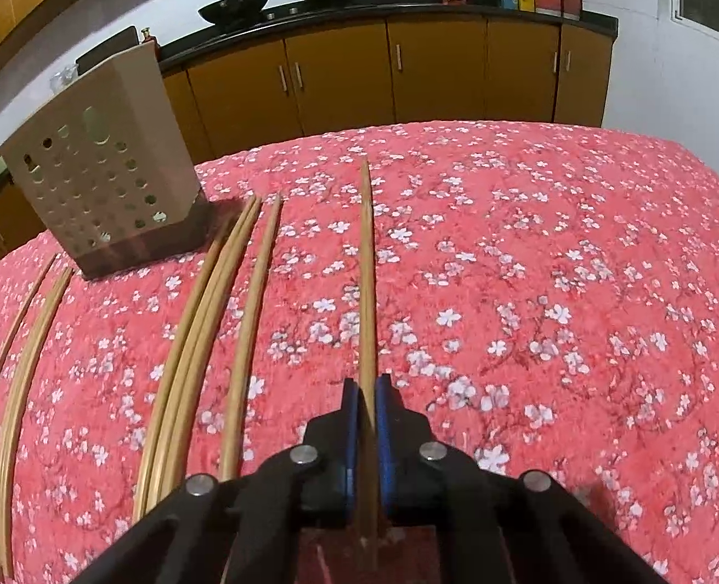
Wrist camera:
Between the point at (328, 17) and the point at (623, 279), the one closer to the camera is the point at (623, 279).
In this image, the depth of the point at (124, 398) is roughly 14 cm.
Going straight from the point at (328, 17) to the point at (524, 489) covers 134 cm.
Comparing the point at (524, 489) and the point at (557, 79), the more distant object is the point at (557, 79).
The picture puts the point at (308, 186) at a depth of 25 cm.
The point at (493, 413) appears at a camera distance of 12 cm.
